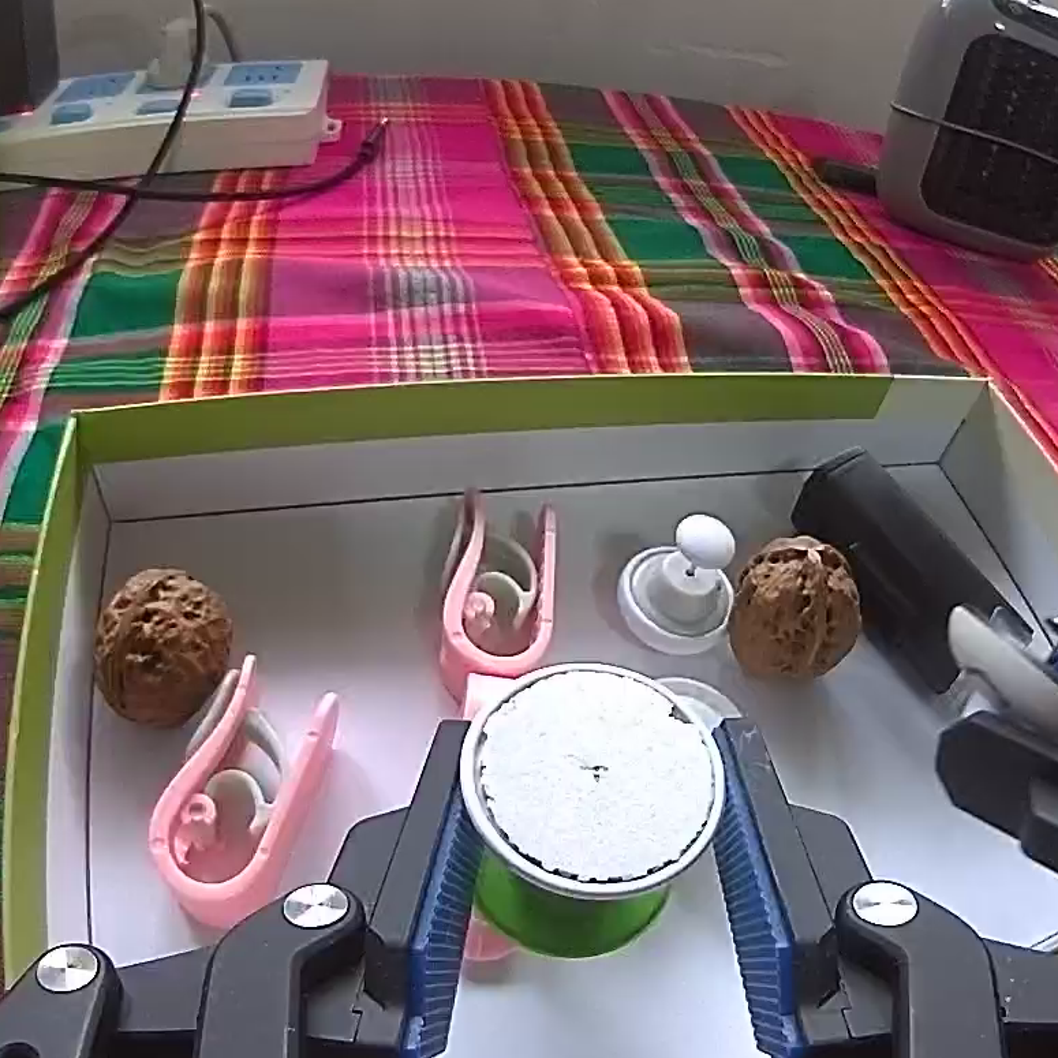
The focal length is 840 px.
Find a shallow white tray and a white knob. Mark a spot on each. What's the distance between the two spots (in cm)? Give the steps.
Shallow white tray: at (458, 455), depth ≈ 19.2 cm
White knob: at (680, 587), depth ≈ 17.2 cm
Offset in the image plane ≈ 5.7 cm
Depth offset = 19.2 − 17.2 = 2.0 cm
Total distance = √(offset in the image plane² + depth offset²) = √(5.7² + 2.0²) = 6.0 cm
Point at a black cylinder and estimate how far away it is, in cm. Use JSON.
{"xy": [894, 550], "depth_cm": 18.5}
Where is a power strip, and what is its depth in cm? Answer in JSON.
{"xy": [159, 115], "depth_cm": 27.9}
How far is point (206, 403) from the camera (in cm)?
16.1
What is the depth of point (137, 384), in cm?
20.9
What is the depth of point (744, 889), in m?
0.09
